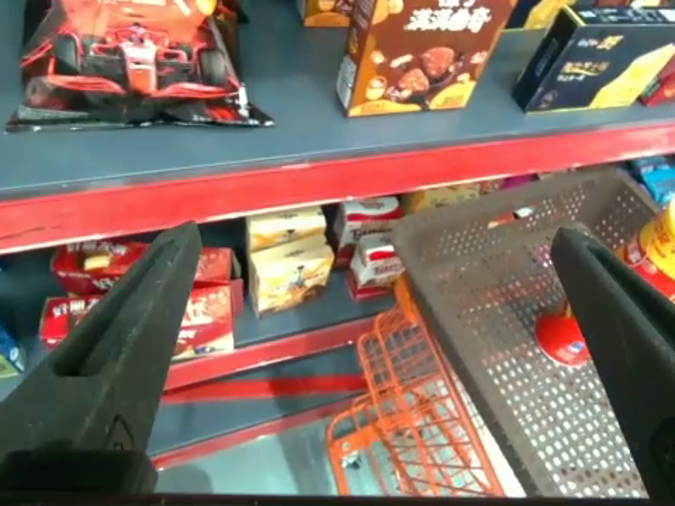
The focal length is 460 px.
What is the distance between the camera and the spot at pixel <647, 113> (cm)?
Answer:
53.0
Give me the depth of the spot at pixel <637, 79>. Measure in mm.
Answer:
489
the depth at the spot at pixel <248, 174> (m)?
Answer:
0.384
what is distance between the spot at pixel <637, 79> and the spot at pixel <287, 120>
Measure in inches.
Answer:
15.0
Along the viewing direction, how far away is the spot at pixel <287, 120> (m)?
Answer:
0.419
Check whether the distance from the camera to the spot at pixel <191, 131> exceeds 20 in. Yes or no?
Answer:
No
